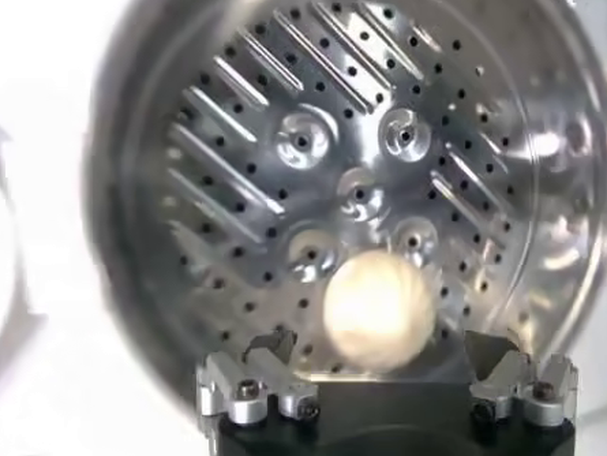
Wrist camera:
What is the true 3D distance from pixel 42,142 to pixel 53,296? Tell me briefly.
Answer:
As the crow flies, pixel 42,142 to pixel 53,296 is 13.7 centimetres.
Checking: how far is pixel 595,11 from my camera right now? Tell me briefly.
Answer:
Along the camera's viewing axis, pixel 595,11 is 51.7 centimetres out.
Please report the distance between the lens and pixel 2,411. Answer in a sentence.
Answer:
The distance between the camera and pixel 2,411 comes out to 42.9 centimetres.
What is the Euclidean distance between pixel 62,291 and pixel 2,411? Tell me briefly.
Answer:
As the crow flies, pixel 62,291 to pixel 2,411 is 11.8 centimetres.
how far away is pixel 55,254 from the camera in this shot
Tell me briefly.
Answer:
The camera sees pixel 55,254 at a depth of 42.3 centimetres.
